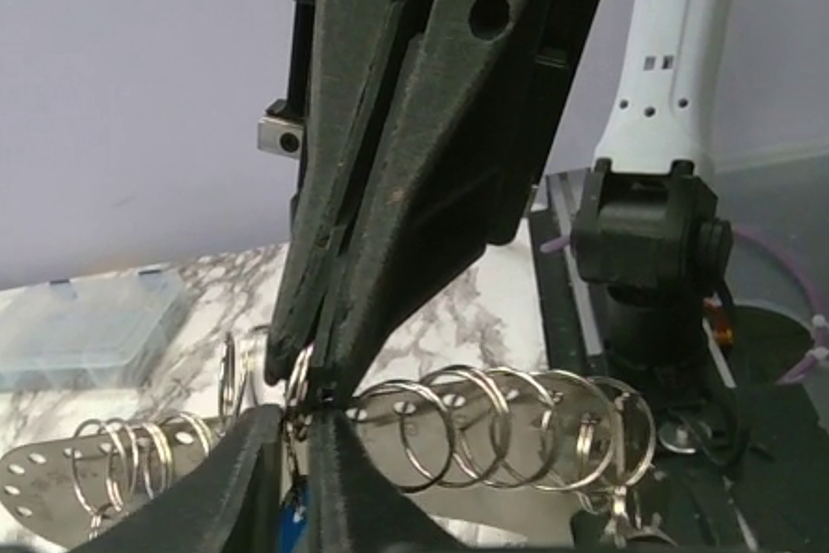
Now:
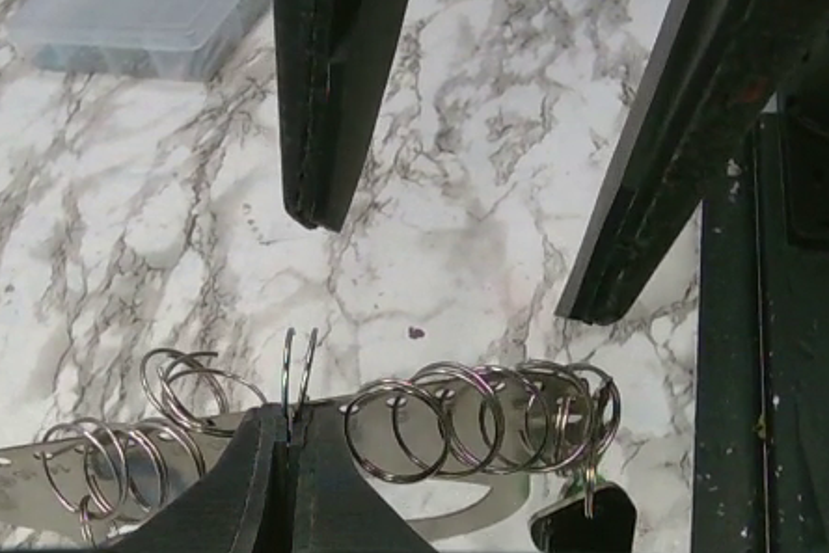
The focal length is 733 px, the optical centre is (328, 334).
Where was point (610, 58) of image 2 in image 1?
[467, 327]
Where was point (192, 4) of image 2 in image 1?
[122, 325]
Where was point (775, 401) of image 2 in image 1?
out of view
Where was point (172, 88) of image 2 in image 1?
[108, 396]
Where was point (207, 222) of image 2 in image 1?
hidden
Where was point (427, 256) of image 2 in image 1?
hidden
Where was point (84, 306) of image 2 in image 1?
out of view
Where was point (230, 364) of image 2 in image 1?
out of view
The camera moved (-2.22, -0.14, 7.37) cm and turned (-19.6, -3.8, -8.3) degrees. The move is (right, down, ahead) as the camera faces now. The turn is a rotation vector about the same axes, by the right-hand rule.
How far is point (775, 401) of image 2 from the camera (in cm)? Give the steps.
In image 1: out of view, so can't triangulate
Depth ≈ 33.4 cm
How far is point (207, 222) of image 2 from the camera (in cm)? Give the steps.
In image 1: hidden, so can't triangulate
Depth ≈ 48.2 cm
